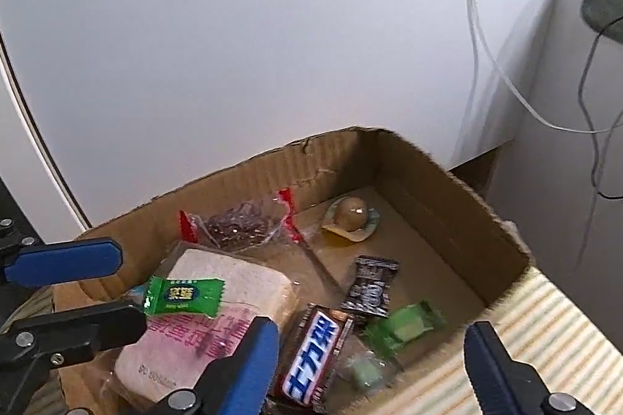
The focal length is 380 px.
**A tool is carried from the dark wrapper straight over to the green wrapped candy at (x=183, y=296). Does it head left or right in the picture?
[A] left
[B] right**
[A] left

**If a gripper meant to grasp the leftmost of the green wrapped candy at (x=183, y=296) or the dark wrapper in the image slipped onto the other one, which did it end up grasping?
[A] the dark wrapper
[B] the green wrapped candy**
[A] the dark wrapper

